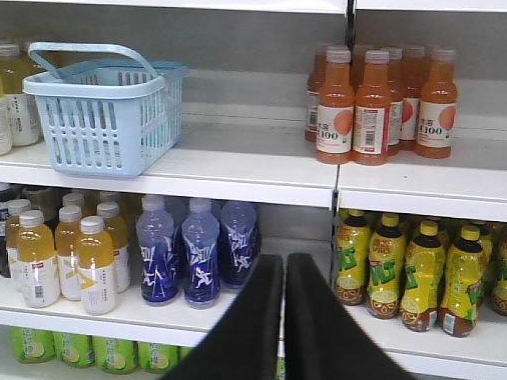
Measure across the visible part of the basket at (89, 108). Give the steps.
Real size ≈ 24.9 cm
Opposite edges: (37, 106), (180, 114)
Size in the image = √((180 - 37)² + (114 - 106)²) = 143 px
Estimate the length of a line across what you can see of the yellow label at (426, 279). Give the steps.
Real size ≈ 5.6 cm
Opposite edges: (406, 276), (439, 281)
Size in the image = √((439 - 406)² + (281 - 276)²) = 33 px
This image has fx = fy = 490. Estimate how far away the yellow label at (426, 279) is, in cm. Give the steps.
Depth = focal length · real size / size in the image = 490 · 5.6 / 33 = 83.2 cm
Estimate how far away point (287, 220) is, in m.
1.201
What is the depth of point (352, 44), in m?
1.026
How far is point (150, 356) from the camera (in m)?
1.121
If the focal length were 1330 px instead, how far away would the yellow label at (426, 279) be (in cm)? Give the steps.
Depth = focal length · real size / size in the image = 1330 · 5.6 / 33 = 225.7 cm
